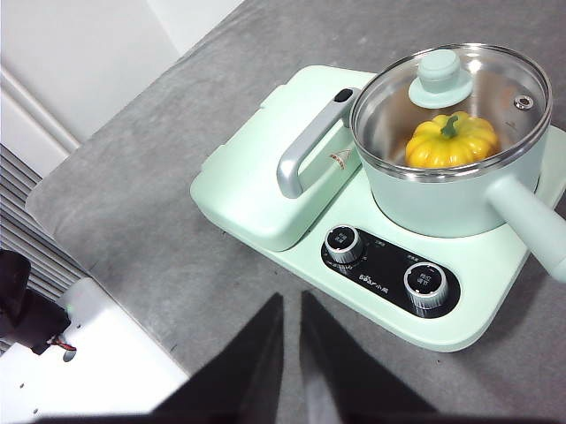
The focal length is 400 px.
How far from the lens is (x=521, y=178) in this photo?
1.016 feet

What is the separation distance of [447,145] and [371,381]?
321 mm

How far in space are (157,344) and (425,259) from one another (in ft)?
1.051

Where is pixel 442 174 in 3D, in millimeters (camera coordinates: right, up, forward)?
(113, 27, 296)

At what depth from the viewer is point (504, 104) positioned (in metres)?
0.330

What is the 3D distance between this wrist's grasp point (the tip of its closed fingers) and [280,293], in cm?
33.3

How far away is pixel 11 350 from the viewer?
21.38 inches

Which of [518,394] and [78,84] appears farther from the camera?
[78,84]

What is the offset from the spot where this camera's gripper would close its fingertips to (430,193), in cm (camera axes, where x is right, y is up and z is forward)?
(10.9, 4.4, 19.2)

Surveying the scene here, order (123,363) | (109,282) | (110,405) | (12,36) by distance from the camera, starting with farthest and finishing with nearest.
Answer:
1. (12,36)
2. (109,282)
3. (123,363)
4. (110,405)

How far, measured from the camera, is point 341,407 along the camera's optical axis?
0.069 meters

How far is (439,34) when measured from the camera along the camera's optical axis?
63.4 cm

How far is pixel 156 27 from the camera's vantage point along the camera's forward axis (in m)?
1.434

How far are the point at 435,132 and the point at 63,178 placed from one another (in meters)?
0.699

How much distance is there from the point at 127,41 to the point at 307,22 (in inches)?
33.40

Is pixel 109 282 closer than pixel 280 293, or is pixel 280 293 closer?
pixel 280 293

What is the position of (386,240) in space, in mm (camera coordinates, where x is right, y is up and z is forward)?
(92, -29, 380)

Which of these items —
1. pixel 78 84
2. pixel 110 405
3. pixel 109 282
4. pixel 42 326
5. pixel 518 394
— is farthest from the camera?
pixel 78 84

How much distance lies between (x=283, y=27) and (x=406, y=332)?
710 millimetres

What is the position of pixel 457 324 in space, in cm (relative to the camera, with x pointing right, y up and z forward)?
(13.0, -8.9, 31.1)

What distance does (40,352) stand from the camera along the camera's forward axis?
51.7 cm

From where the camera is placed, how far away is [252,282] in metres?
0.473

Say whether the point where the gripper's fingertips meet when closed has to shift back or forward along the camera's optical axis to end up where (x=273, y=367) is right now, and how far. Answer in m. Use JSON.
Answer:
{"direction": "back", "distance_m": 0.025}

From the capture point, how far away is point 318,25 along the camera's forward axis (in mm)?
789

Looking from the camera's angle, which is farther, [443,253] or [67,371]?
[67,371]

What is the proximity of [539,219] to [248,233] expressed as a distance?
259 millimetres

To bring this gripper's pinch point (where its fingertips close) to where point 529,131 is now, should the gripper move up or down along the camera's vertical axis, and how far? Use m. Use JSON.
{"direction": "up", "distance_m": 0.088}
